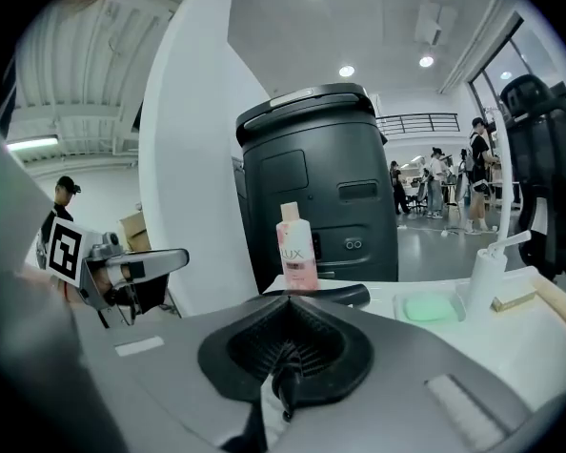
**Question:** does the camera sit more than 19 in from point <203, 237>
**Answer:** nope

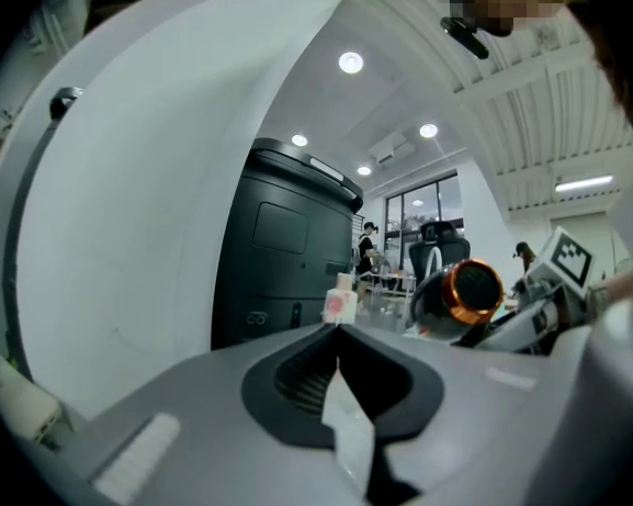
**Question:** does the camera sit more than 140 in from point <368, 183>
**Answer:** yep

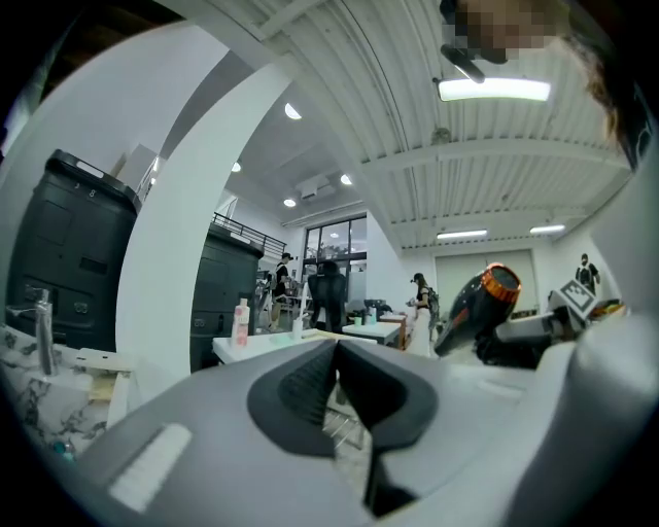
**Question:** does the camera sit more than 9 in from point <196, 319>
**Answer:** yep

